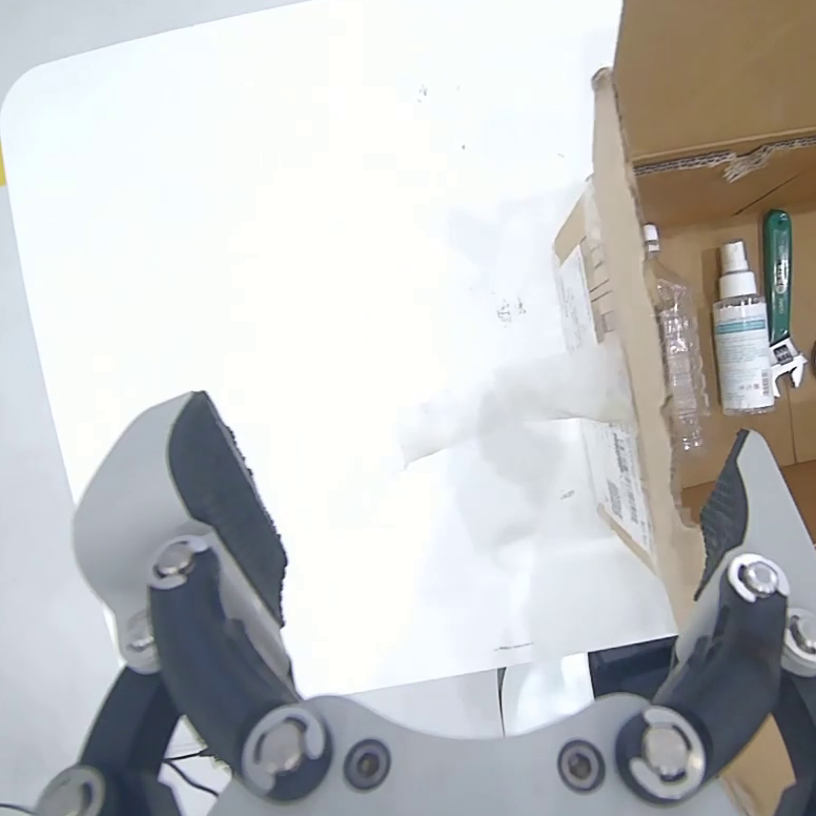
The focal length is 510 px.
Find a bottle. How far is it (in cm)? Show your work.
Position in the image: (737, 314)
Edge pixels: (732, 242), (749, 413)
Span in the image = sqrt((749 - 732)**2 + (413 - 242)**2) = 172 px
Real span ~ 13.0 cm
Distance = focal length * real span / span in the image = 510 * 13.0 / 172 = 38.5 cm
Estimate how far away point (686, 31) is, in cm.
18.9
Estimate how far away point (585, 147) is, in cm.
41.6
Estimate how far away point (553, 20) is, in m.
0.406
